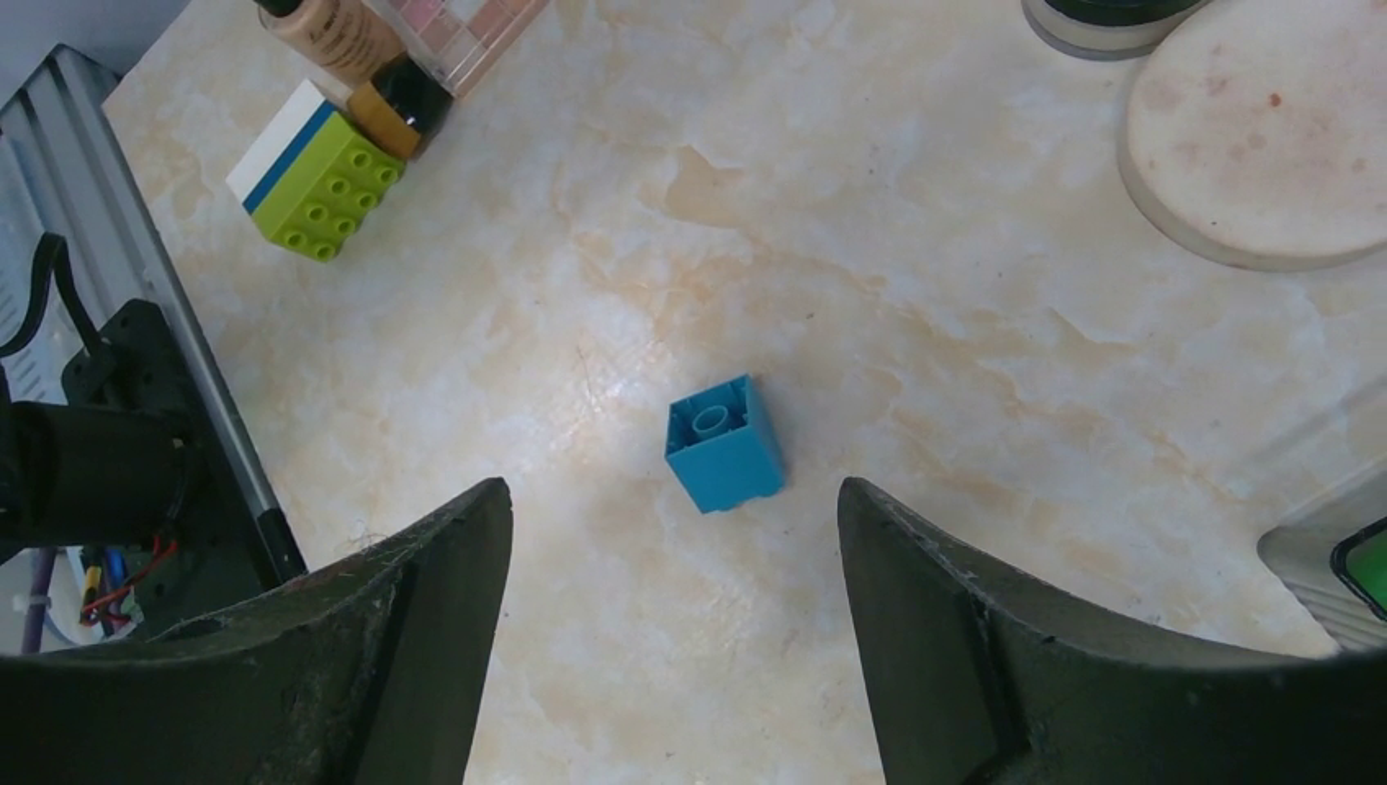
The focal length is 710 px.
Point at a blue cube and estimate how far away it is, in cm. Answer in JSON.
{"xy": [720, 437], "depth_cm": 22.9}
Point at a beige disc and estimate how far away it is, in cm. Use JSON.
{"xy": [1255, 134], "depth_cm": 20.6}
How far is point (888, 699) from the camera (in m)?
0.113
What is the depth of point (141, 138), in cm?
40.9
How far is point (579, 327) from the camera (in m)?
0.289
